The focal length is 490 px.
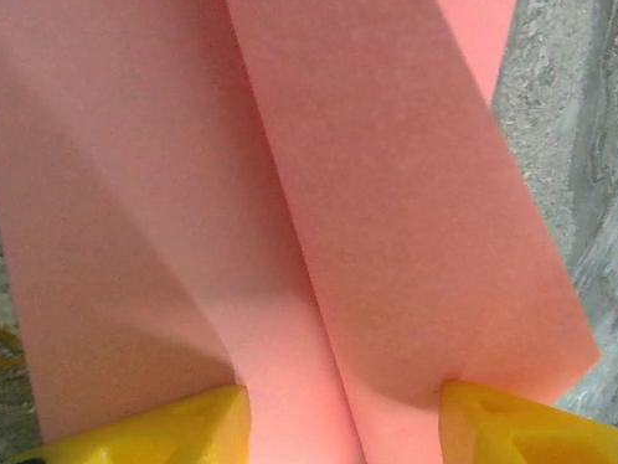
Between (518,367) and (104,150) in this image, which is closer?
(104,150)

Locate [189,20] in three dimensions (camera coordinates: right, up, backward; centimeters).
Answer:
(-1.5, 2.6, -6.0)

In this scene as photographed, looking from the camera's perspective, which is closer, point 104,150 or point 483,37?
point 104,150

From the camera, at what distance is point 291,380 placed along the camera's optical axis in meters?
0.101

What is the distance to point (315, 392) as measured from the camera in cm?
10.9

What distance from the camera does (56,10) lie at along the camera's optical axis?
51mm

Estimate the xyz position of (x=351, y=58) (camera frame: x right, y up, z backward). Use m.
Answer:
(0.006, 0.024, -0.066)

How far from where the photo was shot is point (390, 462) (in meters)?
0.116

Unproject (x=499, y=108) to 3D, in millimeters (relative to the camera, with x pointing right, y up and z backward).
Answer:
(48, 31, -119)

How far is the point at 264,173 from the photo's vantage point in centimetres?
7.7

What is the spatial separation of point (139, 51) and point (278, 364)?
0.207 ft

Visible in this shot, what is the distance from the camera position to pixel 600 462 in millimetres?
62

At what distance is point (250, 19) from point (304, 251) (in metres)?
0.038

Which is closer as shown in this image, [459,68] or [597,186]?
[459,68]

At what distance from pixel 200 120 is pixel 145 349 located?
0.035m

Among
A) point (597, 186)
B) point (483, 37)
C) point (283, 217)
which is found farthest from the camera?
point (597, 186)

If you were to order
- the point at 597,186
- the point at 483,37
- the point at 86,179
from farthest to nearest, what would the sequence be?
the point at 597,186 → the point at 483,37 → the point at 86,179

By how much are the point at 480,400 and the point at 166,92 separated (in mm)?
67

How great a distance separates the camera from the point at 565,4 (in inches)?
4.81

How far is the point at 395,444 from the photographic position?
0.362 feet

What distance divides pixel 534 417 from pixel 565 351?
2.5 centimetres

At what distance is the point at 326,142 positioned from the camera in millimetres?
72
